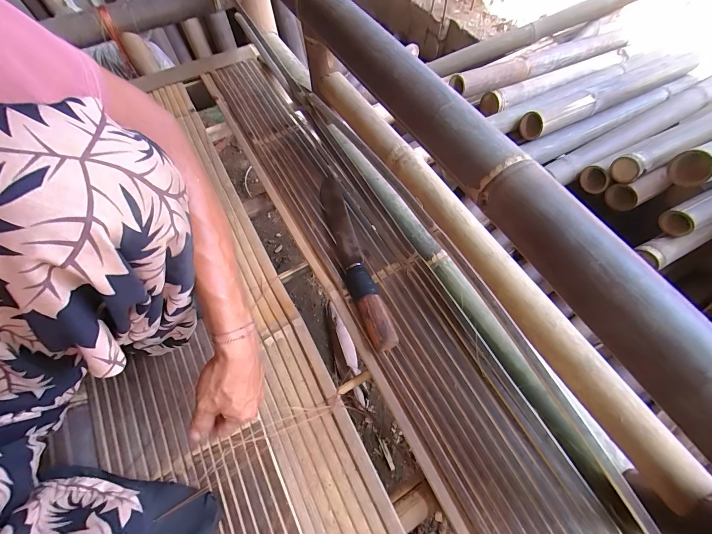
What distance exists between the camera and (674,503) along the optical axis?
312 mm

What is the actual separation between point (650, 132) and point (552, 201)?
2.576 ft

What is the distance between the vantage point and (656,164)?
65.6cm

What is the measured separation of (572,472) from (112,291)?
21.03 inches

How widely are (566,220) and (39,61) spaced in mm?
415

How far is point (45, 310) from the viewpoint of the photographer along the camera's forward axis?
0.569 feet

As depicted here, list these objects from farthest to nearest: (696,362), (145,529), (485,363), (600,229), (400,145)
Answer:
(400,145) → (485,363) → (145,529) → (600,229) → (696,362)

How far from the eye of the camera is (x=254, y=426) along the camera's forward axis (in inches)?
18.02

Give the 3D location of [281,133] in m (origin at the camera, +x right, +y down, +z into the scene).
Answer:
(-0.162, -0.292, 0.688)

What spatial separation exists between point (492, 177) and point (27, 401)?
0.51 metres

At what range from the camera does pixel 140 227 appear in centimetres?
18.4

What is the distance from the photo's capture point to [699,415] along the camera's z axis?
0.23 meters

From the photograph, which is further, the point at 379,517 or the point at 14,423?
the point at 379,517

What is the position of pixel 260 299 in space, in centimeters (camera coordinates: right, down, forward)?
(-16.2, 5.4, 53.6)

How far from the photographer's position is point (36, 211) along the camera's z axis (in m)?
0.14

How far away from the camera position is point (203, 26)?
103.4 centimetres

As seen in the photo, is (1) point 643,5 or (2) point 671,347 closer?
(2) point 671,347

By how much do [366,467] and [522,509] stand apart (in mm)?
196

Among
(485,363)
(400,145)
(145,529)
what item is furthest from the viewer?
(400,145)

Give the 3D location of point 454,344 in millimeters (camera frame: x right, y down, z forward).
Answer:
(147, 116, 473)

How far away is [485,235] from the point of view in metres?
0.43

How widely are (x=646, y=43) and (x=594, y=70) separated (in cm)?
33.6

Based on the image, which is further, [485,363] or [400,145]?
[400,145]
